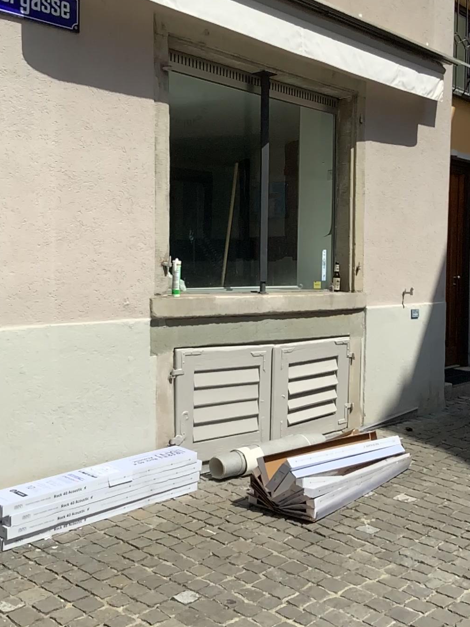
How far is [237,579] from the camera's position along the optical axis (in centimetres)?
328

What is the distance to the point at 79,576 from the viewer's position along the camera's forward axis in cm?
329

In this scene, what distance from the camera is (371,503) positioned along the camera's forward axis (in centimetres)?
426

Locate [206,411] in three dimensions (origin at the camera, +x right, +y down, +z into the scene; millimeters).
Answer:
(-184, 629, 4853)

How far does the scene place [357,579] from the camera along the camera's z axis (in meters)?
3.30

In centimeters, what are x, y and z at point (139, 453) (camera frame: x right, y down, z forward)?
(-55, 81, 439)

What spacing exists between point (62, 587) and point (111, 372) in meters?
1.34

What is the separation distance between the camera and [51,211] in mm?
3937

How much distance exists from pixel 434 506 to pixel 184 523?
141 cm

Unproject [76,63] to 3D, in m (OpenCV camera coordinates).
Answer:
(-0.84, -1.32, 3.99)

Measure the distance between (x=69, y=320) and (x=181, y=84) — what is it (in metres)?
1.76

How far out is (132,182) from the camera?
4.27 metres

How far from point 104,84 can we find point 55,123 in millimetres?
399

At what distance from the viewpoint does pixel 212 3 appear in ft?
14.1

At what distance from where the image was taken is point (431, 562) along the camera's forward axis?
3.48 meters

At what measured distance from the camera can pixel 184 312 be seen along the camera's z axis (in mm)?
4648
